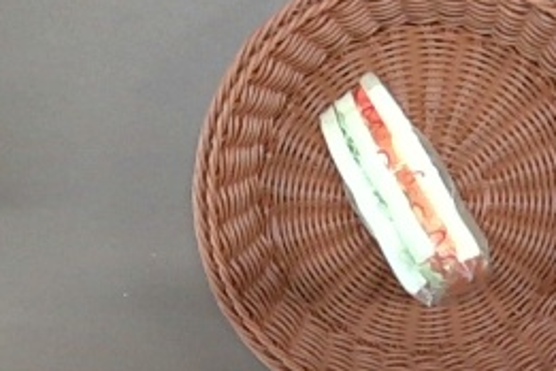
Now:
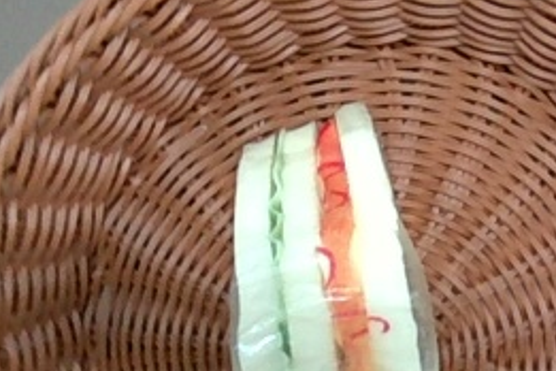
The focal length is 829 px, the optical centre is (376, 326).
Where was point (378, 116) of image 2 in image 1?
[380, 73]
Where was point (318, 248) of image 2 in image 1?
[378, 151]
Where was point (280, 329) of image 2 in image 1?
[375, 194]
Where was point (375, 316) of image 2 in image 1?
[416, 171]
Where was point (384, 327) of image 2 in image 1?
[422, 174]
